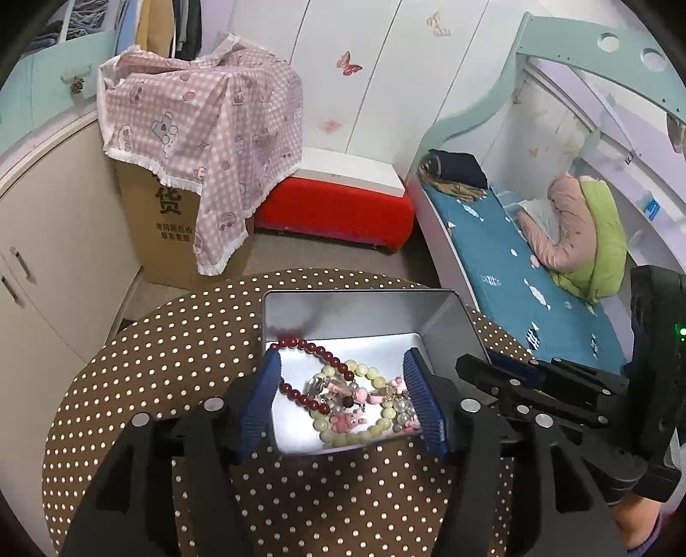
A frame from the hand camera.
Between the point at (433, 283) and the point at (374, 417), what's the distance in cm?
The distance is about 131.0 centimetres.
Tell me if the point at (353, 432) is nearer to the camera than 10 centimetres.
Nope.
Looking at this photo, would you say the point at (433, 283) is nearer to the camera than the point at (374, 417)?
Nope.
In this picture, how far from the camera is the point at (128, 237) in cm?
Depth: 77.0 centimetres.
